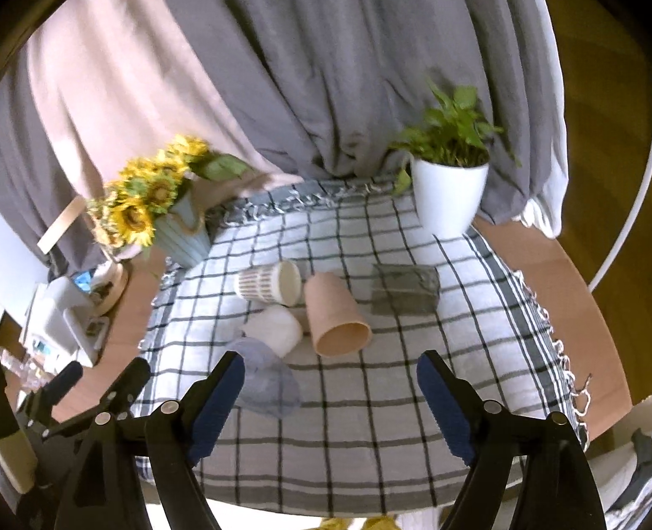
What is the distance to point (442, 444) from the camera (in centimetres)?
22.6

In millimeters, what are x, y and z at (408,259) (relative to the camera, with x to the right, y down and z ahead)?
(140, -11, 431)

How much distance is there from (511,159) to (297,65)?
1.406 feet

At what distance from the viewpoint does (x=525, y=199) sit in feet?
1.272

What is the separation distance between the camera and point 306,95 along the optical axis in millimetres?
427

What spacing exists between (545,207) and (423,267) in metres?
0.372

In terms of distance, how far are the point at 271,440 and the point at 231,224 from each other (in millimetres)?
494

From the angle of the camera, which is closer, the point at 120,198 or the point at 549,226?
the point at 120,198

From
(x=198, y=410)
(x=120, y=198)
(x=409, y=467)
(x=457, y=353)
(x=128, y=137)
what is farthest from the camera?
(x=128, y=137)

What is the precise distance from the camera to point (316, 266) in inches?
18.16

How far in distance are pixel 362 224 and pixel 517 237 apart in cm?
32.8

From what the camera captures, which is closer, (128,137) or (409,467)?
(409,467)

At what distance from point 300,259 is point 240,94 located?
0.360 meters

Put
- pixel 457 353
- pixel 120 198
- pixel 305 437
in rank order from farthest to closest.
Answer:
pixel 120 198 > pixel 457 353 > pixel 305 437

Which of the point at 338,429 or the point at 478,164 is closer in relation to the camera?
the point at 338,429

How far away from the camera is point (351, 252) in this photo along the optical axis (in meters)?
0.470

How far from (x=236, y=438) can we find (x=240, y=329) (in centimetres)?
17.4

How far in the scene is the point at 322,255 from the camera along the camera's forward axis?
0.477 meters

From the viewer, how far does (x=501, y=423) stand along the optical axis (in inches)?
2.24

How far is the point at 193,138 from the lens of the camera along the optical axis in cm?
43.9

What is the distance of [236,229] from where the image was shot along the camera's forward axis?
1.955 feet

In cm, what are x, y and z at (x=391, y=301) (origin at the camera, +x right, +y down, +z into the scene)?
(9.2, 5.1, 35.5)

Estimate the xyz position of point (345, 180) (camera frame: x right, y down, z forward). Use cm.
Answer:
(4.4, -19.7, 58.3)
